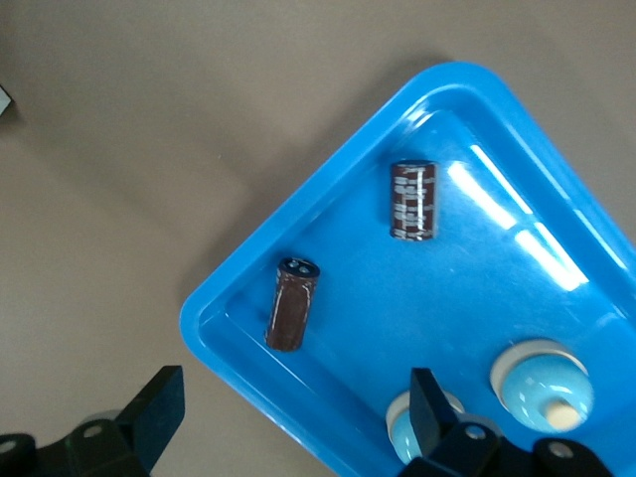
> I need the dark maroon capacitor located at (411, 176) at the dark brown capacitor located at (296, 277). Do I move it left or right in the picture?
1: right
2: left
2
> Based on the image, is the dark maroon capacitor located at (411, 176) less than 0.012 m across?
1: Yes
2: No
2
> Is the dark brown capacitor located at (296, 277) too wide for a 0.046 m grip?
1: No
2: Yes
1
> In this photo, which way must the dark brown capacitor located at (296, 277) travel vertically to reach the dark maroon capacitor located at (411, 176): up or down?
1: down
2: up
2
